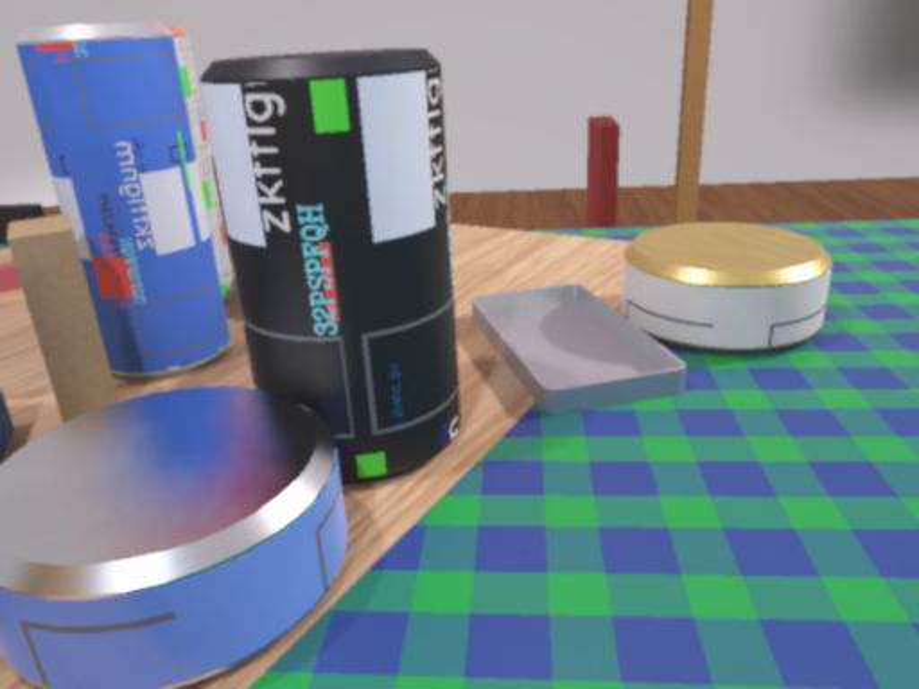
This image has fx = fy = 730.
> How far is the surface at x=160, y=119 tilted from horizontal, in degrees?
90 deg
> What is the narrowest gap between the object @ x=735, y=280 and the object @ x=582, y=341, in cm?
0.5 cm
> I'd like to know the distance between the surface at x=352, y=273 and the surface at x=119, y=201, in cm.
12.7 cm
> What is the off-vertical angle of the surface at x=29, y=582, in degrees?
45 deg
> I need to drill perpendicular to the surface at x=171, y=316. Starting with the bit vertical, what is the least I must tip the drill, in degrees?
90 deg
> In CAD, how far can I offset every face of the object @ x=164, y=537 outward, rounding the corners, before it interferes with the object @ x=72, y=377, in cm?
5.8 cm
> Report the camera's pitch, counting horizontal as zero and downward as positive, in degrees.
24 deg
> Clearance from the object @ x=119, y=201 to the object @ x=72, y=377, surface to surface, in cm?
0.9 cm
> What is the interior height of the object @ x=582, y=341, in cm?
0.8 cm
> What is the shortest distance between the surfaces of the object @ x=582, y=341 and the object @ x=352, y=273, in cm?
3.0 cm
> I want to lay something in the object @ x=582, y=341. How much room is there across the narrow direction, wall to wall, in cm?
5.2 cm
